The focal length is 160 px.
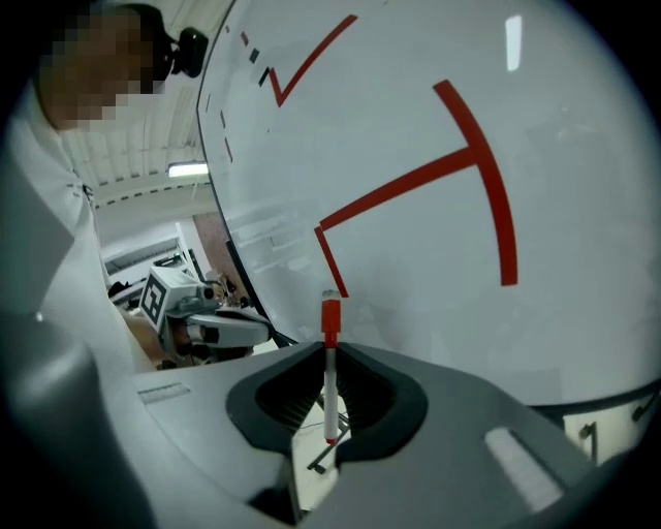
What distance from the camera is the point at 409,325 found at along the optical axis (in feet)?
0.41

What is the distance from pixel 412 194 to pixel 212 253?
608.0cm

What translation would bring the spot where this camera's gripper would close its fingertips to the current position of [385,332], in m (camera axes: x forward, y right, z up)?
(0.039, 0.062, -0.017)

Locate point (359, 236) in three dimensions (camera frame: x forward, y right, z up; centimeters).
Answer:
(12.6, 2.3, 2.2)

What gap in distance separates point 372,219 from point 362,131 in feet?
0.21

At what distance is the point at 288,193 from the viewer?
0.16m

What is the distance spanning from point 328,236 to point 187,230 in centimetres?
667.1

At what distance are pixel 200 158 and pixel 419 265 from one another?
2.81 meters

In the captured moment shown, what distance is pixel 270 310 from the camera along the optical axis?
0.39m

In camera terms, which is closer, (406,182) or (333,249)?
(406,182)

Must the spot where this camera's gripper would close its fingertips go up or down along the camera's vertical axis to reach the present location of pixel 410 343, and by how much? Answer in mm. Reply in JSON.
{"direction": "down", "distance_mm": 23}

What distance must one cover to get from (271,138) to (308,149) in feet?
0.23

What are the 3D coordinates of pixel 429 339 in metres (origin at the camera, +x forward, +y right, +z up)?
(0.114, 0.084, -0.066)

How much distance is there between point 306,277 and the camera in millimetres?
205

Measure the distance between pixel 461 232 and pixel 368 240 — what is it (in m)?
0.07

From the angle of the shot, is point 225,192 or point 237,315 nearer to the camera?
point 237,315

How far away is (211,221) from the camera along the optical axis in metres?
4.01

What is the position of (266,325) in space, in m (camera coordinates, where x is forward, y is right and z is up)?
(0.175, -0.079, -0.077)

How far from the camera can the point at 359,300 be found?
153 millimetres

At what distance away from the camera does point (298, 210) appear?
16.3 cm

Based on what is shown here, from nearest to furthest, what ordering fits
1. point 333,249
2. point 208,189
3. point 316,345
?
point 316,345 → point 333,249 → point 208,189

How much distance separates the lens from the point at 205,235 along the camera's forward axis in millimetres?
4479

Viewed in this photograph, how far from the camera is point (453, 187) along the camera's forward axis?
69 millimetres

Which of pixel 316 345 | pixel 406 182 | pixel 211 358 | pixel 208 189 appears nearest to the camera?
pixel 406 182

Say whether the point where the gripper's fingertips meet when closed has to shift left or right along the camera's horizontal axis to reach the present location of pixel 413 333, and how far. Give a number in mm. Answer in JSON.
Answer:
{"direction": "right", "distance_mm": 80}

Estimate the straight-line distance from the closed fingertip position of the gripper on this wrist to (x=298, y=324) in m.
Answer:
0.20

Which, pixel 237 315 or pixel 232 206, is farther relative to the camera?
pixel 232 206
